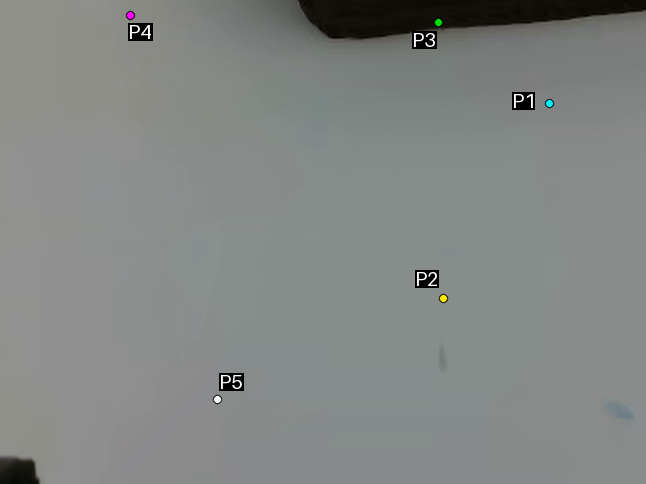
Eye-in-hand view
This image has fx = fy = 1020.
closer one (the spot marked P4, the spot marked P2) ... The spot marked P2
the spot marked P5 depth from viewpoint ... 414 mm
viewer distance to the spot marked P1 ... 511 mm
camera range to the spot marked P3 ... 535 mm
